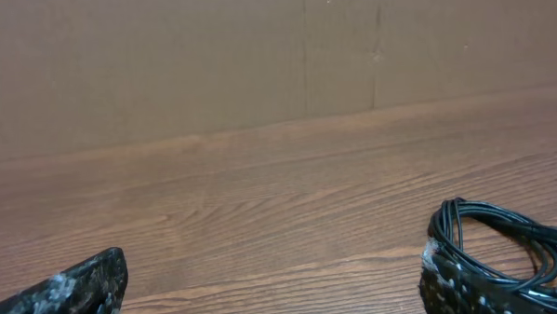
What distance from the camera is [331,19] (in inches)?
22.08

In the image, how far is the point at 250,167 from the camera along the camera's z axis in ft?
1.585

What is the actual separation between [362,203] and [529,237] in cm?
16.8

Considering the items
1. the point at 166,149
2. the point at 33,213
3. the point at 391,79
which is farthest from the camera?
the point at 391,79

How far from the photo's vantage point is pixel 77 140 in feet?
1.918

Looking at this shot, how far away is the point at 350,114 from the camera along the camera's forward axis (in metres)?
0.640

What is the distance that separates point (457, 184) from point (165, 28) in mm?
521

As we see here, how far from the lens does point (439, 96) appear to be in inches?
26.29

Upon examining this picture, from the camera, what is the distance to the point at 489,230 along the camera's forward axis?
32.2 cm

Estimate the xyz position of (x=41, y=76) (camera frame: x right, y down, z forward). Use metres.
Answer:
(-0.417, -0.141, 0.526)

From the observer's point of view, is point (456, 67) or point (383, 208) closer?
point (383, 208)

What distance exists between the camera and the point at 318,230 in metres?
0.345

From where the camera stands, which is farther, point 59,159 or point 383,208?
point 59,159

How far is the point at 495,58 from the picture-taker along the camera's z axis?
0.648 m

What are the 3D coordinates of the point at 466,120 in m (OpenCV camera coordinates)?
(0.353, -0.068, 0.565)

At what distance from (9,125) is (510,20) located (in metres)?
0.998

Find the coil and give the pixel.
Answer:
(510, 243)

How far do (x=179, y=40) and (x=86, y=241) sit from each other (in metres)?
0.360
